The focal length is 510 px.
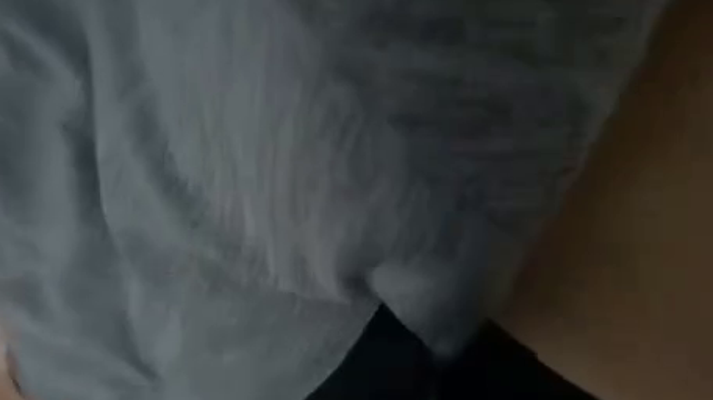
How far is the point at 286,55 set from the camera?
0.136 meters

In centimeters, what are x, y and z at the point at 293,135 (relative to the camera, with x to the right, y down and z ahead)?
(-1.7, -1.7, 14.0)

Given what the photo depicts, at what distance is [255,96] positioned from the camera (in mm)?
147

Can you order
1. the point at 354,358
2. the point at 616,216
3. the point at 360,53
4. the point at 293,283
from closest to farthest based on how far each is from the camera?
the point at 354,358
the point at 616,216
the point at 360,53
the point at 293,283

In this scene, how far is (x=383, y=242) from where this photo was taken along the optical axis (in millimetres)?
125

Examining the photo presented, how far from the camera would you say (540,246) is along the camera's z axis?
0.108 meters

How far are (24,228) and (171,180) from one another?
121 millimetres

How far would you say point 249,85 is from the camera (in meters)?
0.148

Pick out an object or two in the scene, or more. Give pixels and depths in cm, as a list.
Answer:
- grey cloth (293, 146): 14.1 cm

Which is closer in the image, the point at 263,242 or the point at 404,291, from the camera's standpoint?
the point at 404,291

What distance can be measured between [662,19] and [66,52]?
0.213 meters

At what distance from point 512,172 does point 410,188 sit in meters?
0.024

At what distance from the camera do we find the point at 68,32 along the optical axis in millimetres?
212

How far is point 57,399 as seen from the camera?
25.2cm

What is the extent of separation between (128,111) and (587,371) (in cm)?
17.2

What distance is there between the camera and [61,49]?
214 mm

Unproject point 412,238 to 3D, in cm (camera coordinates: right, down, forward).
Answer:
(1.3, 0.9, 12.0)

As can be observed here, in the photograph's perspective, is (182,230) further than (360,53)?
Yes
